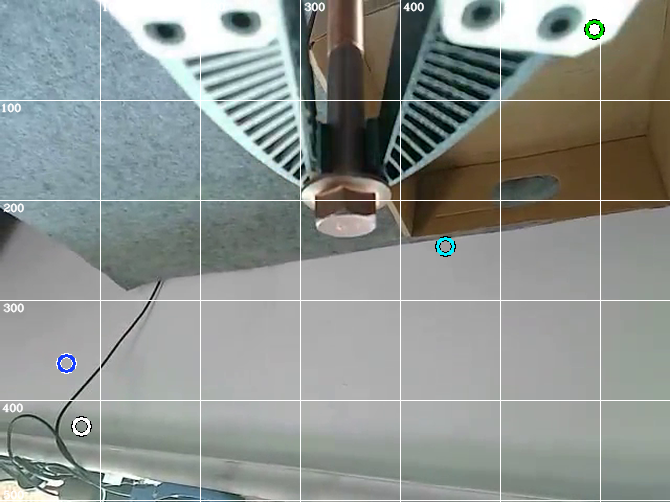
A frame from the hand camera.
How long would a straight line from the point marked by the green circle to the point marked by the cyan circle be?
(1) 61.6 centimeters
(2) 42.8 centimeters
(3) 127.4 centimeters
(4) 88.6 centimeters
2
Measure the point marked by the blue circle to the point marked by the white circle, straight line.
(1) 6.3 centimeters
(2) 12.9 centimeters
2
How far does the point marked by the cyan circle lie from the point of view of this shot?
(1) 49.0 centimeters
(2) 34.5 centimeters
1
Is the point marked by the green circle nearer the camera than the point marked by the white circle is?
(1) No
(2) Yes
2
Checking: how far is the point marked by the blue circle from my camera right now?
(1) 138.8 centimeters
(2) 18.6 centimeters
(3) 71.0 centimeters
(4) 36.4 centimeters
3
